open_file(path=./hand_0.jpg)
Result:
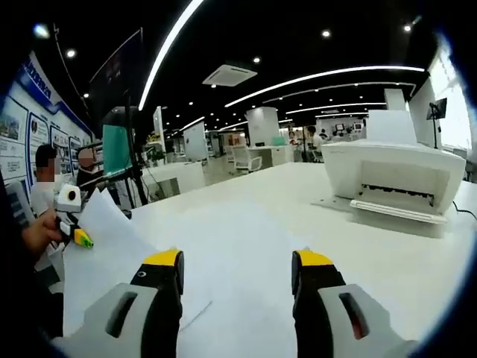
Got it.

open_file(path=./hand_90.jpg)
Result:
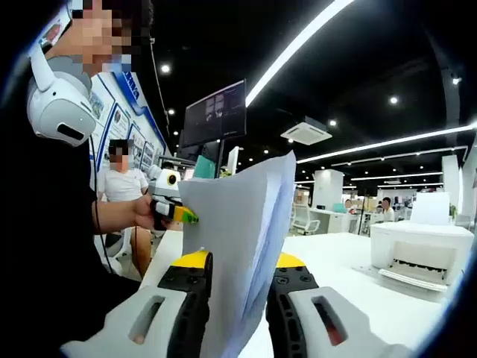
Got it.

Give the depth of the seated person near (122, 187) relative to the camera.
approximately 1059 millimeters

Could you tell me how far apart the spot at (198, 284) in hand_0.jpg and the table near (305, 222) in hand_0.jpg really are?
approximately 231 millimeters

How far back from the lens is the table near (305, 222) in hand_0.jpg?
approximately 290 millimeters

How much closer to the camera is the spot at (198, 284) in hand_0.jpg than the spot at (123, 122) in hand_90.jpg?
1662 millimeters

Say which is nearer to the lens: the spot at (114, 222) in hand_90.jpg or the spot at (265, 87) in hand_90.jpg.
the spot at (114, 222) in hand_90.jpg

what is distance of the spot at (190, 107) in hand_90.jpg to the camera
approximately 1116 millimeters

